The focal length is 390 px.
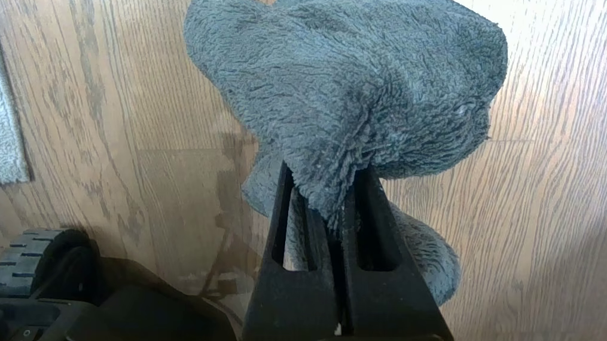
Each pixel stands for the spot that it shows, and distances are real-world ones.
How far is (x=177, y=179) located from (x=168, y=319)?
177 mm

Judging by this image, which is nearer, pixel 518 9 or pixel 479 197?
pixel 518 9

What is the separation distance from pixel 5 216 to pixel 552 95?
726mm

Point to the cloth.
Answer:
(351, 79)

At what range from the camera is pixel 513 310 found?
1.816ft

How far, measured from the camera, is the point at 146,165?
50.2cm

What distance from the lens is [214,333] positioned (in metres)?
0.513

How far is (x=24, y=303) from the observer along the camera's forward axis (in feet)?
1.216

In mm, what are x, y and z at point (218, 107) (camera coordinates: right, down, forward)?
(-103, -77, 469)

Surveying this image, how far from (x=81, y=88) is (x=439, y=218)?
47.9cm

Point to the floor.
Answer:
[567,128]

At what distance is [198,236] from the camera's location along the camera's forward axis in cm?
53.8

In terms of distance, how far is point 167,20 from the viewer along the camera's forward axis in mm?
433

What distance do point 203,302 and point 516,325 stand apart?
18.04 inches

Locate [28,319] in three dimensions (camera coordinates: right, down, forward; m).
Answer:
(-0.260, 0.141, 0.359)

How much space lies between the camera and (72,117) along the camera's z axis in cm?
48.0

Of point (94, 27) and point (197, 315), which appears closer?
point (94, 27)

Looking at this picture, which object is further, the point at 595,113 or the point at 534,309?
the point at 534,309

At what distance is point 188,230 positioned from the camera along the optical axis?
53.5cm
